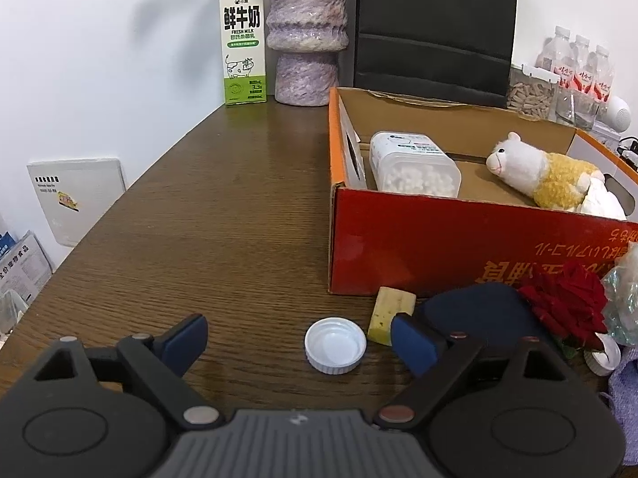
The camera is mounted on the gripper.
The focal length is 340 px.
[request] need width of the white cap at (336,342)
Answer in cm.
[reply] 3.0
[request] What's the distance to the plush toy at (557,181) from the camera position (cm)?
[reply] 23.7
